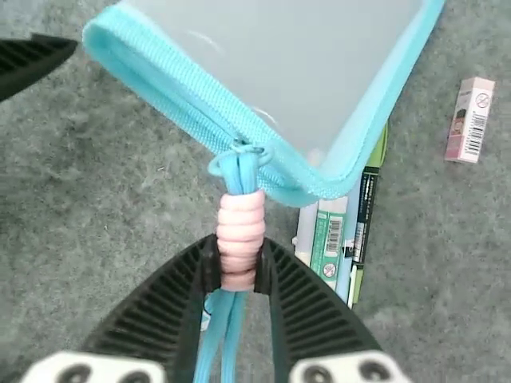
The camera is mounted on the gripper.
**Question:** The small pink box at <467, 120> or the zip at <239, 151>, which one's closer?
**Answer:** the zip

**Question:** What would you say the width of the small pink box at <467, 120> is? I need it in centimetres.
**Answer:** 2.4 centimetres

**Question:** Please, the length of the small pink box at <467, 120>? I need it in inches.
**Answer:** 2.5 inches

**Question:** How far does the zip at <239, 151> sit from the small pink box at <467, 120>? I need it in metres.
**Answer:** 0.216 metres

